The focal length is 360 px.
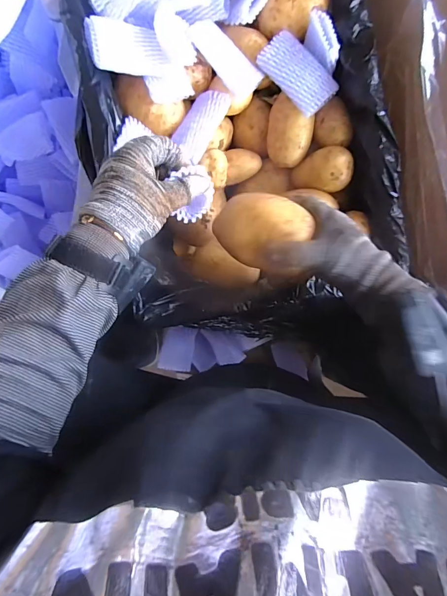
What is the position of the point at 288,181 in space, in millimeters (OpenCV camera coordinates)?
(96, -173, 527)

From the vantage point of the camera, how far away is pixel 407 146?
1.457ft

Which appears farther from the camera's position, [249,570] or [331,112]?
[331,112]

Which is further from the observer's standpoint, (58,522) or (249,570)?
(58,522)

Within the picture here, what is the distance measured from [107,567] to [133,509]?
25mm

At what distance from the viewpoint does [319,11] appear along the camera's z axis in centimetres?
42.3

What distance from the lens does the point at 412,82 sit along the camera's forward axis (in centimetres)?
41.9

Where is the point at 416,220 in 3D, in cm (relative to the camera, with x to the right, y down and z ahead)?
(24.4, -9.8, 45.3)

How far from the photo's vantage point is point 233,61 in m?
0.454

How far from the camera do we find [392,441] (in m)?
0.239

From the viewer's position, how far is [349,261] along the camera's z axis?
33.4cm

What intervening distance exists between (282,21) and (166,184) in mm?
301

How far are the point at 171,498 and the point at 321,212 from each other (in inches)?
11.89

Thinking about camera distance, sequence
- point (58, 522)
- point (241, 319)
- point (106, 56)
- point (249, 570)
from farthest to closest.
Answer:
point (241, 319) > point (106, 56) > point (58, 522) > point (249, 570)

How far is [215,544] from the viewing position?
166 millimetres

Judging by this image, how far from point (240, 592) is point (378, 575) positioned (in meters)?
0.071

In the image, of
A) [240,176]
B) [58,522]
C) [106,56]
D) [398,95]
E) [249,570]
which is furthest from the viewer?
[240,176]

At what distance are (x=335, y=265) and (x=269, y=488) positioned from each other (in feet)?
0.706

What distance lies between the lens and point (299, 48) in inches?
17.69

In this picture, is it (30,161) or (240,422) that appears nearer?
(240,422)

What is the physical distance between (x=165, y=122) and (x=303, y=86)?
18.4cm

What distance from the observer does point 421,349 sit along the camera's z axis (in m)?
0.283

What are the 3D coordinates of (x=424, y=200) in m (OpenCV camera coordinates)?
(0.246, -0.120, 0.439)
